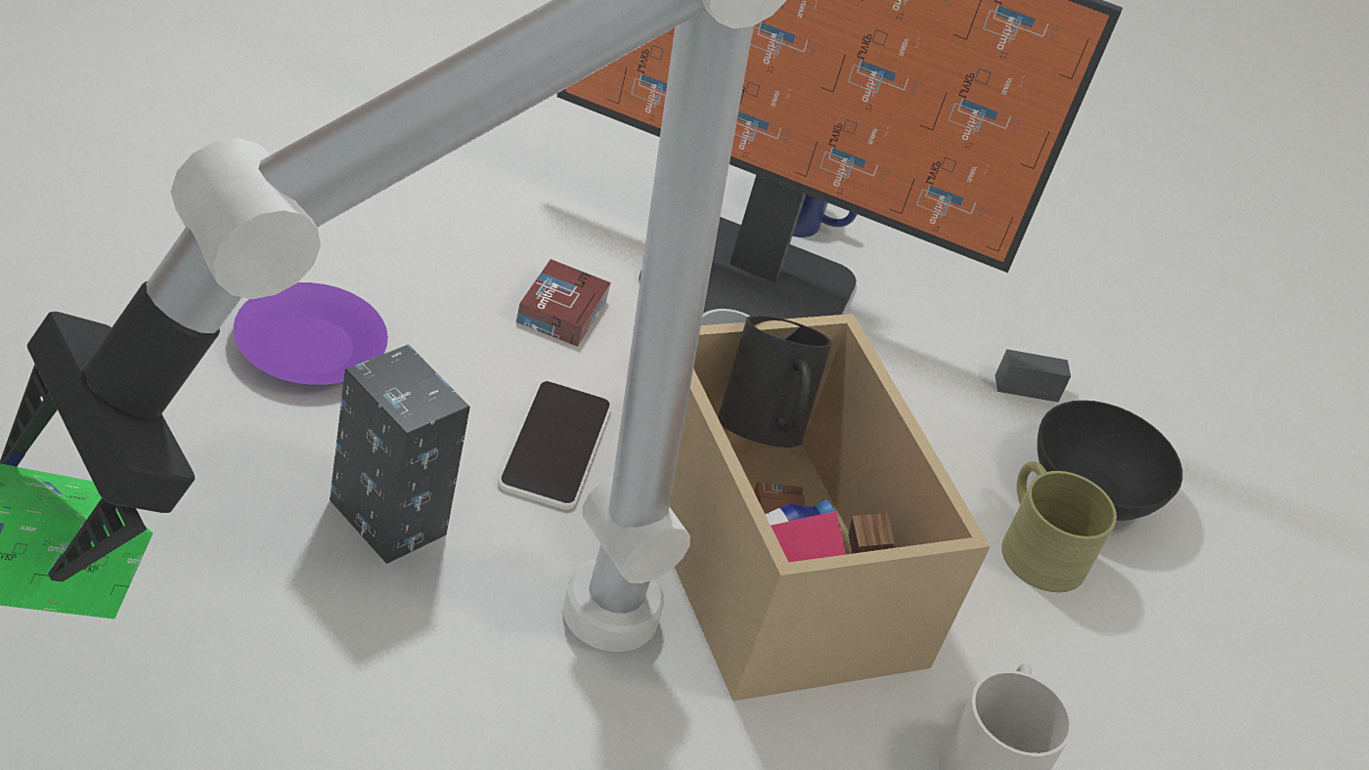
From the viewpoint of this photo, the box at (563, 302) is 1.87 metres away.
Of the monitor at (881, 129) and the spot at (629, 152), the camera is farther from the spot at (629, 152).
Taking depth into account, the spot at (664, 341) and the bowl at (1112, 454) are 0.74 metres apart.
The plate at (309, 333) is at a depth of 1.79 metres.
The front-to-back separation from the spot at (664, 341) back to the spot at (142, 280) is 0.46 metres.
